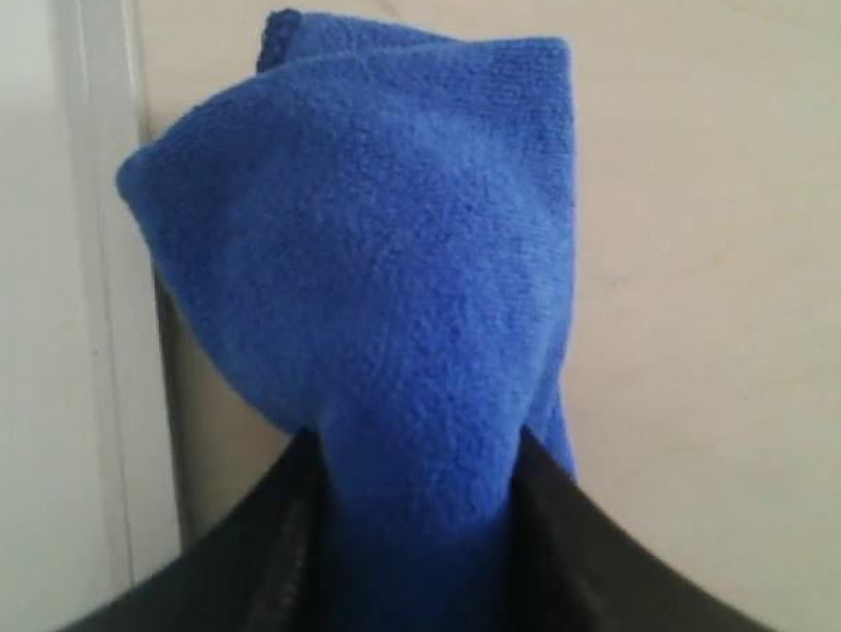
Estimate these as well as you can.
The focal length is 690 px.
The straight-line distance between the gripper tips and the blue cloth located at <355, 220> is 5.0 cm.
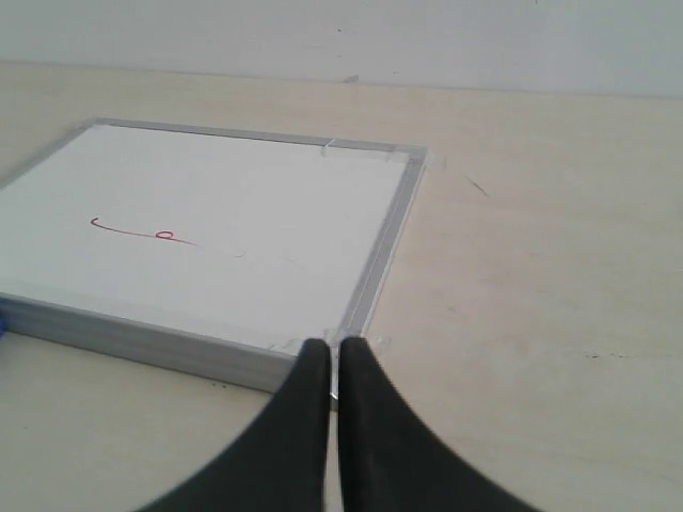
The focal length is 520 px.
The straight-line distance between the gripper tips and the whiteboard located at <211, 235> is 33.8 cm.
